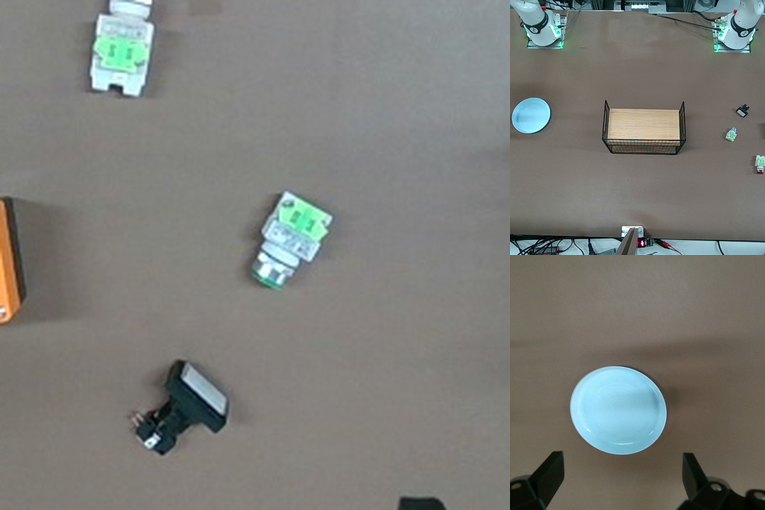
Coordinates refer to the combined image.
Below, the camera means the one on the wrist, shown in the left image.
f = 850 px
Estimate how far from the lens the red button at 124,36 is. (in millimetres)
It's roughly 556 millimetres from the lens.
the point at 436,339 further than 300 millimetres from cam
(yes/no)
yes
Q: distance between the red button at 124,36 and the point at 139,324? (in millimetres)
Best guess: 204 millimetres.
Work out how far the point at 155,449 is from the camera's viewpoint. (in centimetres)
That's 61.6 centimetres.
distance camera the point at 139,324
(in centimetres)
61.6 centimetres or so.
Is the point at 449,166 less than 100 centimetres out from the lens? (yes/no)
yes
